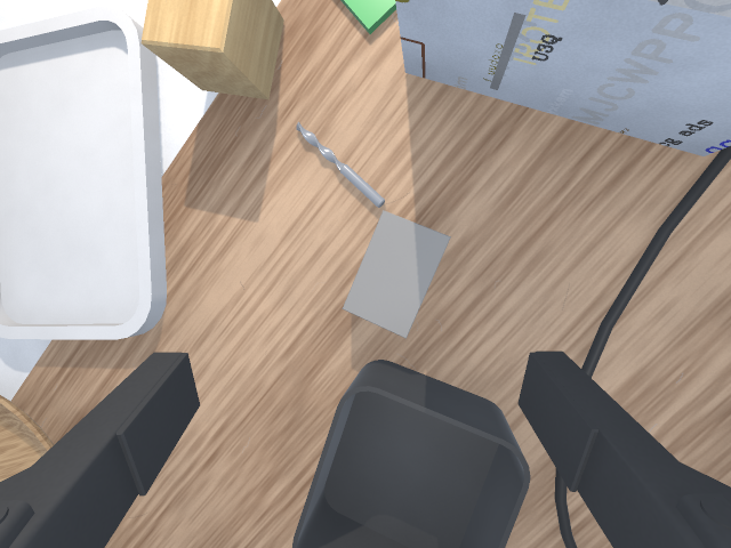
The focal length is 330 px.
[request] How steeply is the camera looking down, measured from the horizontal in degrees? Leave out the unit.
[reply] 78
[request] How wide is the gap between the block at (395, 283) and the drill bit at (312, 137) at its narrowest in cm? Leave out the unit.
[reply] 0.5
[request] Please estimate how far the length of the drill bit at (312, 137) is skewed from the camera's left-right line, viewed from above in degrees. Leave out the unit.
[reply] 44
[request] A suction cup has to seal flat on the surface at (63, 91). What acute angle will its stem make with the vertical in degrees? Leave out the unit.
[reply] 0
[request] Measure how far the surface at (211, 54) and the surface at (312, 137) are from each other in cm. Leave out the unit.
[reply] 5.1
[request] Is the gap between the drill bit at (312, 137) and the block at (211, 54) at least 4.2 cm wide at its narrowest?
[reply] No.
